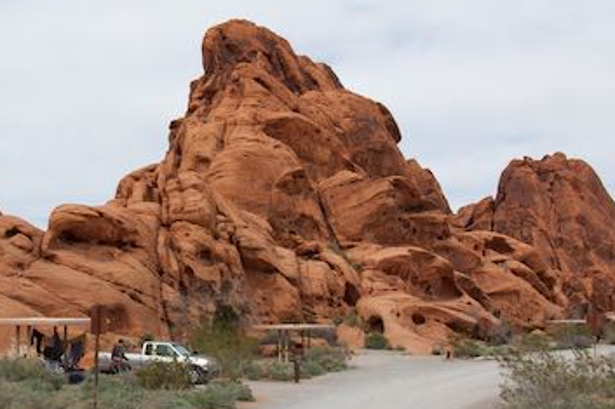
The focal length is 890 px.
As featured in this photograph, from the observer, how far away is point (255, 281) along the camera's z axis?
182ft

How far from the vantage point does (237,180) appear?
211 ft

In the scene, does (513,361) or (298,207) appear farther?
(298,207)

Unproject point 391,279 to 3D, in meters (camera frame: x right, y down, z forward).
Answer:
(6.05, 5.46, 65.70)

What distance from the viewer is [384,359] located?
1888 inches

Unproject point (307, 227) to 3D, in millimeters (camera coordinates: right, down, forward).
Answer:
(-27, 1689, 66610)

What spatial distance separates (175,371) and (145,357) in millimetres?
6536

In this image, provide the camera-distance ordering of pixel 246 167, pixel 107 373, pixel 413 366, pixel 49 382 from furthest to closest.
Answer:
1. pixel 246 167
2. pixel 413 366
3. pixel 107 373
4. pixel 49 382

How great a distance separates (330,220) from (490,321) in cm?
1475

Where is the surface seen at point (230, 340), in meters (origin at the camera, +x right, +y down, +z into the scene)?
(-3.08, 5.46, 35.69)

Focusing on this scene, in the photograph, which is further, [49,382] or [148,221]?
[148,221]

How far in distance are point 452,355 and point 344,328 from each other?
677 centimetres

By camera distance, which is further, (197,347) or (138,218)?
(138,218)

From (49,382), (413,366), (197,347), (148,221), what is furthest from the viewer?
(148,221)

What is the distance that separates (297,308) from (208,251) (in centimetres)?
702

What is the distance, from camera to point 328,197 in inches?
2893

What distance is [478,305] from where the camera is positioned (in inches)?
2685

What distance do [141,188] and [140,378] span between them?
33001 millimetres

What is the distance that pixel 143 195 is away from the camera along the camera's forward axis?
185ft

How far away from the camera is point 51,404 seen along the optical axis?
61.7ft

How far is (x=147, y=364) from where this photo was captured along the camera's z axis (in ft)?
89.6

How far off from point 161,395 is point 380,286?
4314 centimetres

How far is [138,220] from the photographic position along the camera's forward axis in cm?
5044
